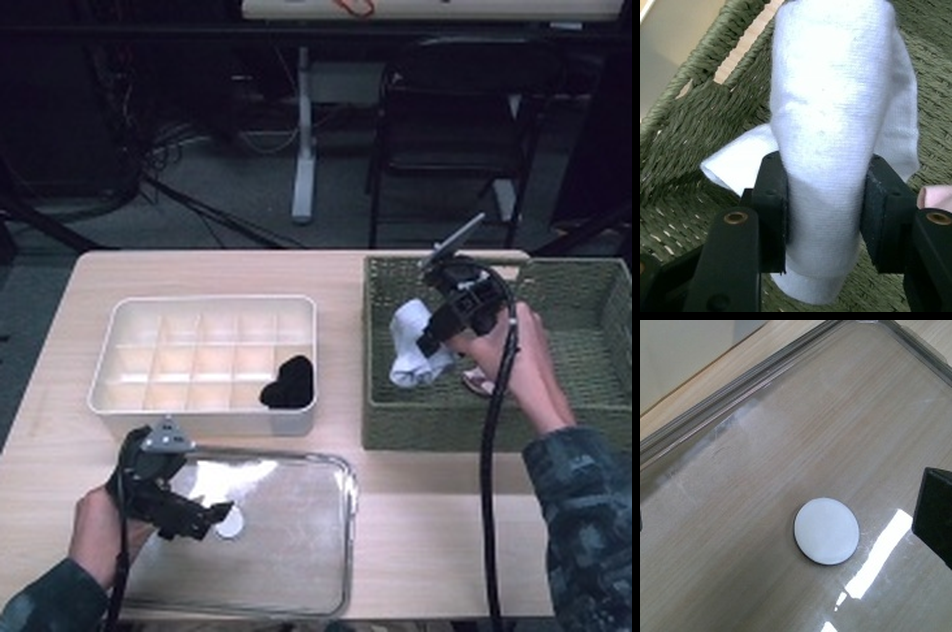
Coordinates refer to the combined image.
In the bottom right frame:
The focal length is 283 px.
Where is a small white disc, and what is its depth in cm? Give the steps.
Position in the image: (826, 531)
Edge pixels: (802, 507), (850, 556)
Size in the image = √((850 − 802)² + (556 − 507)²) = 69 px
Actual size ≈ 3.5 cm
Depth = focal length × actual size ÷ size in the image = 283 × 3.5 ÷ 69 = 14.4 cm
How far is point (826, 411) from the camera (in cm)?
18.1
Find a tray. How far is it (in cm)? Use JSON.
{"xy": [936, 379], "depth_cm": 19.8}
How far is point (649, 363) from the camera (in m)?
0.136
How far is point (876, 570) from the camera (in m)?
0.151
